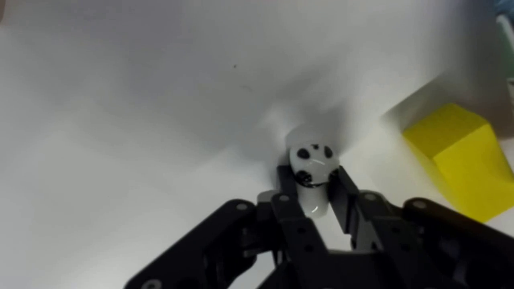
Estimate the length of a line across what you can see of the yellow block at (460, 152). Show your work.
Physical size ≈ 6.8 cm
Edges: (434, 110), (499, 214)
Size in the image = √((499 - 434)² + (214 - 110)²) = 123 px
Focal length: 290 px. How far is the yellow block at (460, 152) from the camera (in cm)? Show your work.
Depth = focal length · physical size / size in the image = 290 · 6.8 / 123 = 16.0 cm
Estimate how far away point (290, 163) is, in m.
0.17
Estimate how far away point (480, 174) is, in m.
0.15
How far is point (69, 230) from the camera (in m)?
0.18
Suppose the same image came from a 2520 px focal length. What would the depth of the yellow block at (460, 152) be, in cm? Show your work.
Depth = focal length · physical size / size in the image = 2520 · 6.8 / 123 = 139.3 cm
